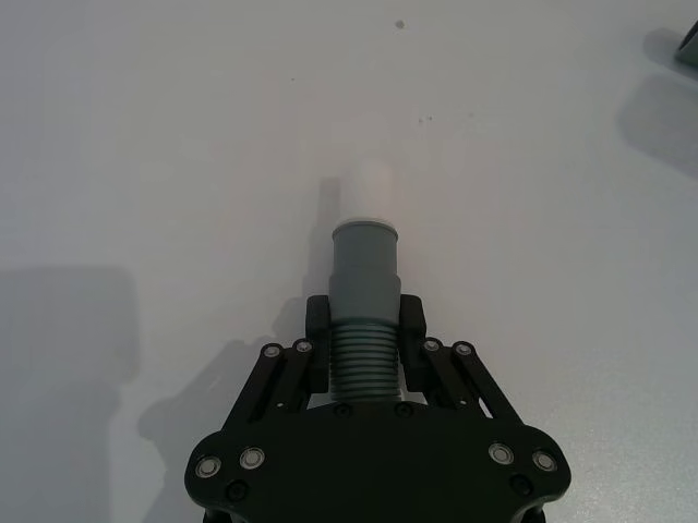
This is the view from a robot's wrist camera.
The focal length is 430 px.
### Which lies at a shorter distance from the camera: pixel (x=474, y=343) or pixel (x=263, y=65)? Tell me briefly.
Measured from the camera, the closer of pixel (x=474, y=343) and pixel (x=263, y=65) is pixel (x=474, y=343).

### Please tell me whether pixel (x=226, y=333) or pixel (x=199, y=67) is farther from the camera. Tell me briefly.
Measured from the camera, the farther of pixel (x=226, y=333) and pixel (x=199, y=67) is pixel (x=199, y=67).

### What's the range from the camera to pixel (x=518, y=467)? In inches, please. Tell me briefly.
The camera is separated from pixel (x=518, y=467) by 4.0 inches.

